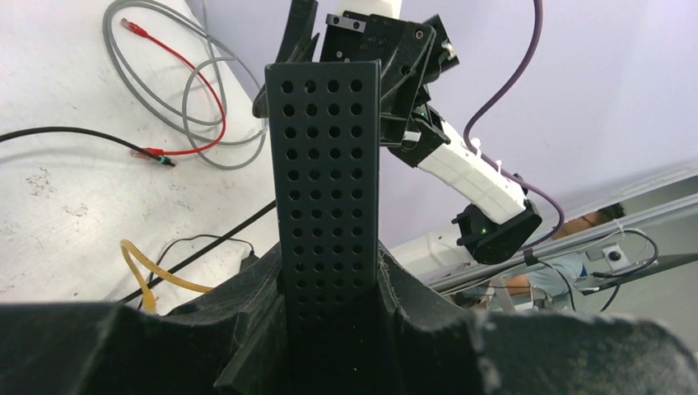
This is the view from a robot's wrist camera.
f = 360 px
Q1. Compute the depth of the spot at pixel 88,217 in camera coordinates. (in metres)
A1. 0.440

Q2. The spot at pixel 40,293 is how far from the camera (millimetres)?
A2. 370

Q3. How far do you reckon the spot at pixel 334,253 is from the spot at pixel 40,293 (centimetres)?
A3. 43.1

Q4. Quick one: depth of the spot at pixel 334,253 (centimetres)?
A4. 9.2

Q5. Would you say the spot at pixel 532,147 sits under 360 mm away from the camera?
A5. No

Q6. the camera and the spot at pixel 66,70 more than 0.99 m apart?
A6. No

